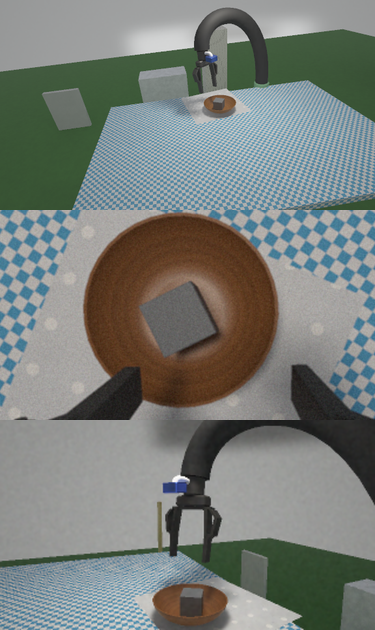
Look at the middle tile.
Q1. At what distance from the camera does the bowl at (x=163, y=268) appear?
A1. 28 centimeters

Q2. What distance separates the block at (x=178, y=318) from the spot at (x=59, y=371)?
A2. 15 centimeters

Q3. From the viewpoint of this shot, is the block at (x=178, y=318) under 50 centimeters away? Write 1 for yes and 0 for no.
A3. 1

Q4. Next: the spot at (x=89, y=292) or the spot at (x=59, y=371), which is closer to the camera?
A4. The spot at (x=89, y=292)

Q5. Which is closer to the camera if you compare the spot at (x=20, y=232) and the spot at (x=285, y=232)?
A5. The spot at (x=285, y=232)

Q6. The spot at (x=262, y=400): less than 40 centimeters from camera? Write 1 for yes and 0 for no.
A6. 1

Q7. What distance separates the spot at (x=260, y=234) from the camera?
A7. 27 centimeters

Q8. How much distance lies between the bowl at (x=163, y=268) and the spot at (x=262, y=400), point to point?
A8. 17 centimeters

